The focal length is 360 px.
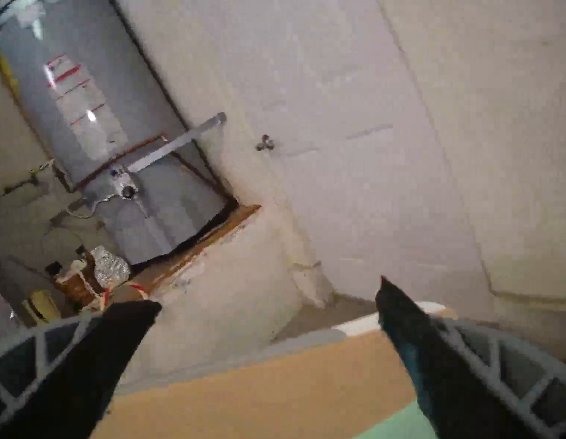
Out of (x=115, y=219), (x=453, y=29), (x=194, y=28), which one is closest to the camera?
(x=453, y=29)

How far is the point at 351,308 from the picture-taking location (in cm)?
174.3

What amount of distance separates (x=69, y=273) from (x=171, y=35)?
46.44 inches

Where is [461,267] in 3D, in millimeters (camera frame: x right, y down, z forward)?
(577, 155, 1151)

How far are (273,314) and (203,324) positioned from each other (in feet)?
1.24

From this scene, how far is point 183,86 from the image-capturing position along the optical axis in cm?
169.4

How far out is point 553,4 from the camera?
0.57 meters

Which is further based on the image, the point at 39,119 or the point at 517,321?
the point at 39,119

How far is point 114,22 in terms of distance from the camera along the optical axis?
1.59 metres

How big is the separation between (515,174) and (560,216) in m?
0.14

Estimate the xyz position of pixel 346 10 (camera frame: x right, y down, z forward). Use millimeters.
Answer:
(175, -560, 926)

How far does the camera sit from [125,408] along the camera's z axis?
0.44 metres

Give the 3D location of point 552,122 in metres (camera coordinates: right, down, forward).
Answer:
(0.561, -0.198, 0.695)

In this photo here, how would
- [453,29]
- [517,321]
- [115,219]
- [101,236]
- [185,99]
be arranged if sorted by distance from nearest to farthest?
1. [453,29]
2. [517,321]
3. [115,219]
4. [185,99]
5. [101,236]

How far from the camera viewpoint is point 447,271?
1208 millimetres

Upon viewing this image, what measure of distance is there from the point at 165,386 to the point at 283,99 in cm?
110.0

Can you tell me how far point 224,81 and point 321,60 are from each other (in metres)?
0.54

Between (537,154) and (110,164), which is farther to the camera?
(110,164)

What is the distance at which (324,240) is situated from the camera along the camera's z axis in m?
1.66

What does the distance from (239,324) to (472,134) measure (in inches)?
50.55

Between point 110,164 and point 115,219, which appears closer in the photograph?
point 110,164

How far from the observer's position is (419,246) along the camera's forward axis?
125.1 centimetres

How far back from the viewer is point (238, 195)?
1930 millimetres
